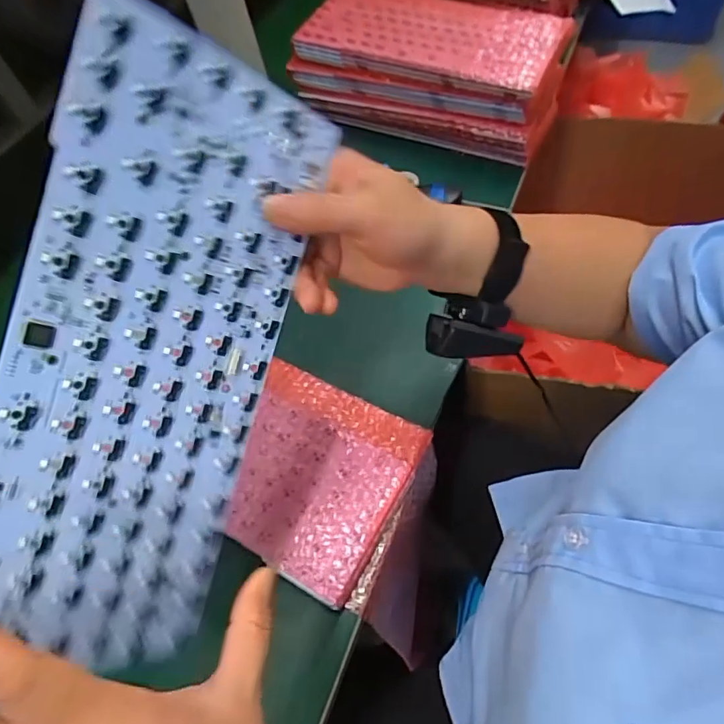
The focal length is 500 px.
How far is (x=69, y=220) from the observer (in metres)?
0.222

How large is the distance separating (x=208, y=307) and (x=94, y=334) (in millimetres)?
53

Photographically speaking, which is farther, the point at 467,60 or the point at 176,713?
the point at 467,60

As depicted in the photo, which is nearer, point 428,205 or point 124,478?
point 124,478

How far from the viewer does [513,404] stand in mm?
748

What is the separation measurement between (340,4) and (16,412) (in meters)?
0.657

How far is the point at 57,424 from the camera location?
0.778 ft

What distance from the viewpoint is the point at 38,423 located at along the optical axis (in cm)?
23.3

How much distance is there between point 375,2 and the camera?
25.81 inches

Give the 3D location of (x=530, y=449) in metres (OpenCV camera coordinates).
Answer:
(0.263, 0.135, 0.751)

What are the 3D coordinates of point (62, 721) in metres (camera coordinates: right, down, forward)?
(-0.107, 0.130, 0.190)

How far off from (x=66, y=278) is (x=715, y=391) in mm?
309

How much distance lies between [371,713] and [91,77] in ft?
1.911

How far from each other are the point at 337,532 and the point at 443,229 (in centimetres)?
24.8

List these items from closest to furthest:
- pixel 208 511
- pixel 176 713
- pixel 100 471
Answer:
pixel 176 713 < pixel 100 471 < pixel 208 511

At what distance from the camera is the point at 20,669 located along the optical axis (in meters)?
0.186

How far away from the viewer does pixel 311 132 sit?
27.3 cm

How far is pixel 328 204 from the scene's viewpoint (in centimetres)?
27.1

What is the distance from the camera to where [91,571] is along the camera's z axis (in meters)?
0.258

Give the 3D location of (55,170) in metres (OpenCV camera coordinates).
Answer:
(-0.125, -0.079, 0.217)

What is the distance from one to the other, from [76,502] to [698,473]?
0.291 m

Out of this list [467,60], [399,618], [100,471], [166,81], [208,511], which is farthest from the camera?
[467,60]

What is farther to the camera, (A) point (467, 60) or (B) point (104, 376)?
(A) point (467, 60)
